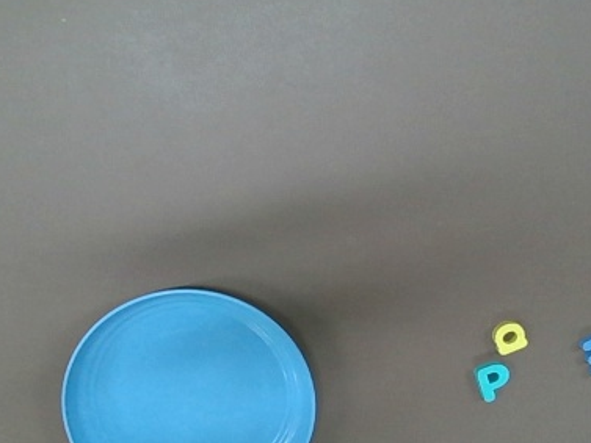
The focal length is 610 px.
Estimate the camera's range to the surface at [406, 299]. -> 18.9 in
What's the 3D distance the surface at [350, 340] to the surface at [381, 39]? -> 8.9 in
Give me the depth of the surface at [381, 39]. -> 17.6 in
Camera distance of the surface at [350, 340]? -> 19.0 in
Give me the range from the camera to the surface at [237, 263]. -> 18.4 in
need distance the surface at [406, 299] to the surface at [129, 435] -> 9.9 in
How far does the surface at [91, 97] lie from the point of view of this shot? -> 17.3 in
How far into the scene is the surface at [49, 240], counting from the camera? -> 17.8 in
